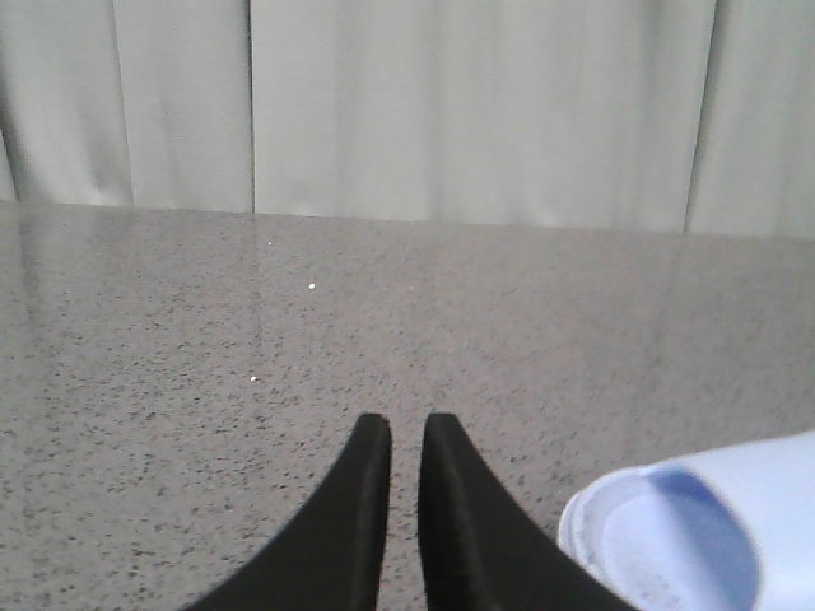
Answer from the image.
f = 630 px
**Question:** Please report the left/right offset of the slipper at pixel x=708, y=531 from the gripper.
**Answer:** About 10.1 cm to the right.

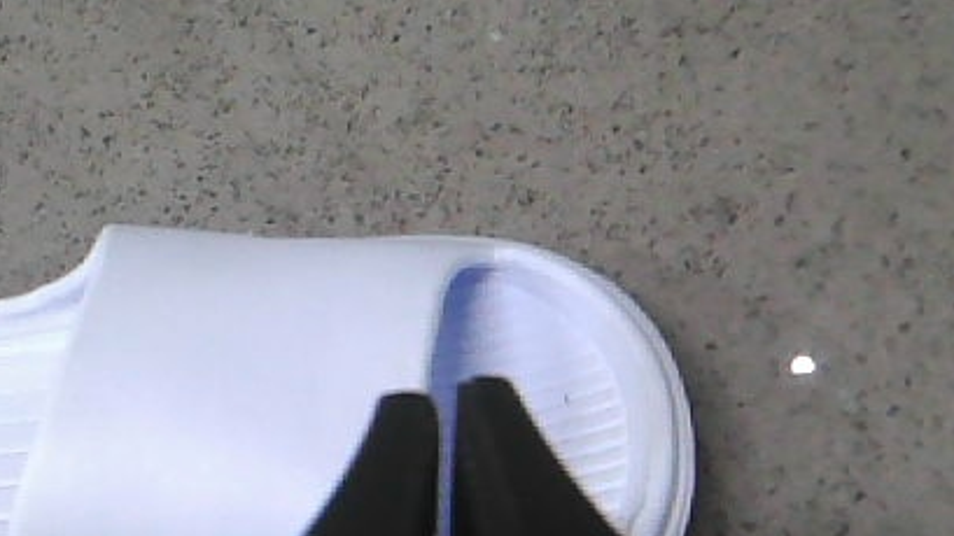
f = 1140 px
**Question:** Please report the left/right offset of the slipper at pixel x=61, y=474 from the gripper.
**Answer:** About 7.2 cm to the left.

